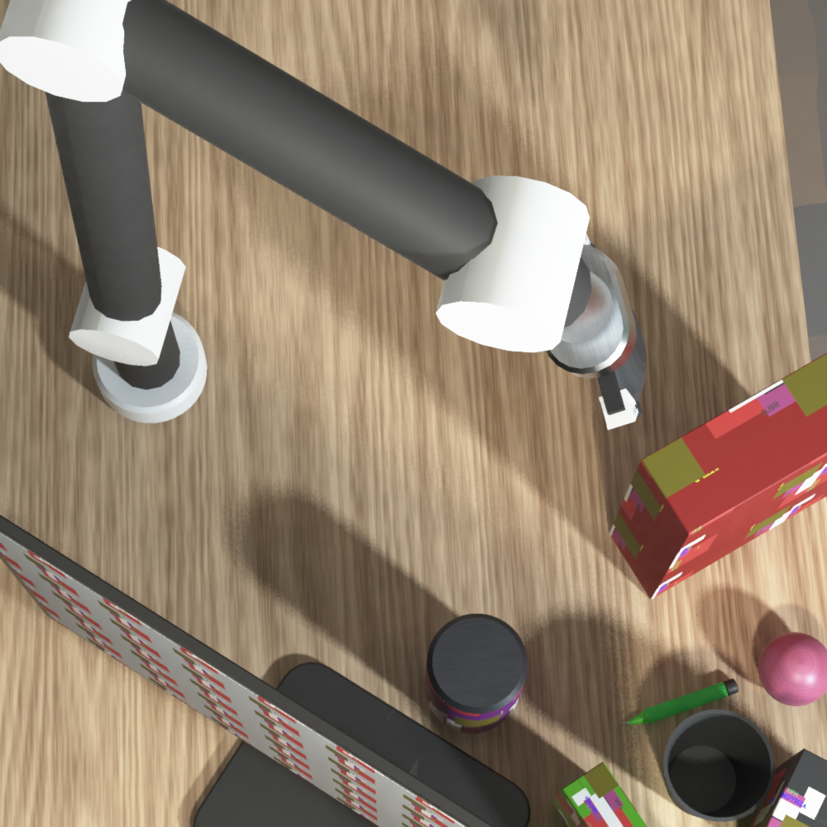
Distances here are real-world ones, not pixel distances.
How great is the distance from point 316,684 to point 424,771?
107 millimetres

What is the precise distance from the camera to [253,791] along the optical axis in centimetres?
158.3

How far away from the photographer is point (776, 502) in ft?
5.02

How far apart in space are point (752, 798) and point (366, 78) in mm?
682

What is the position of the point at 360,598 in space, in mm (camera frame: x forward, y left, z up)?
(1638, 42, -146)

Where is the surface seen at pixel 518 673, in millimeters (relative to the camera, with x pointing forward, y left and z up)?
(1511, -77, -189)

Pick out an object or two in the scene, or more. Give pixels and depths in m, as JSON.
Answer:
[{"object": "marker", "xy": [685, 703], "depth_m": 1.604}, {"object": "can", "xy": [475, 672], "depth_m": 1.511}]

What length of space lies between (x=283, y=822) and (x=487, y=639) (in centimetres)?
21.9

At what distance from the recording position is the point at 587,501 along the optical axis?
1.66 m

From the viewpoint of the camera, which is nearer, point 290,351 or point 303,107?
point 303,107

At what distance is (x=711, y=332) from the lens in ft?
5.59

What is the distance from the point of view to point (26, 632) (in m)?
1.63

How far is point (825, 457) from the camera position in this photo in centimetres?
145.9

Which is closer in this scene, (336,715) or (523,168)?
(336,715)

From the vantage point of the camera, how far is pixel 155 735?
1.60m

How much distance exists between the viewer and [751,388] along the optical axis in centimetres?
169.1

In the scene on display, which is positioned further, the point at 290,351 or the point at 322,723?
the point at 290,351

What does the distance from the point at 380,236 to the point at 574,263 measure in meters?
0.10
